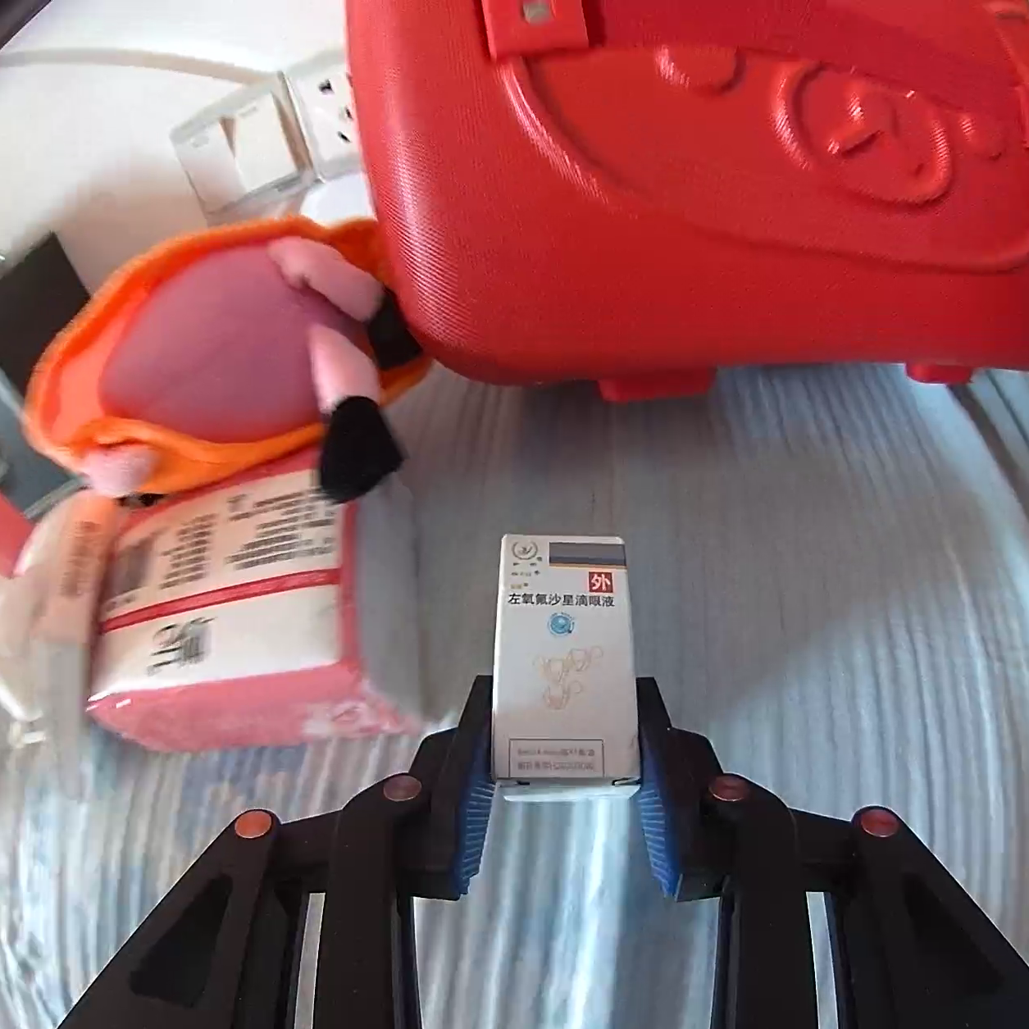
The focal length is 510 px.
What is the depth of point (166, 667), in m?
0.116
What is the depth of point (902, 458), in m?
0.194
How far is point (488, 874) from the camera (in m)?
0.133
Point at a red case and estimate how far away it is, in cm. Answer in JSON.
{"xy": [627, 193], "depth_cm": 11.0}
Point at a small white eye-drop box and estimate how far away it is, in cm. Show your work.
Pixel: (564, 649)
Endpoints: (494, 667), (634, 667)
Size in pixels = 634 - 494 = 140 px
Real size: about 3.1 cm
Distance = focal length * real size / size in pixels = 510 * 3.1 / 140 = 11.3 cm
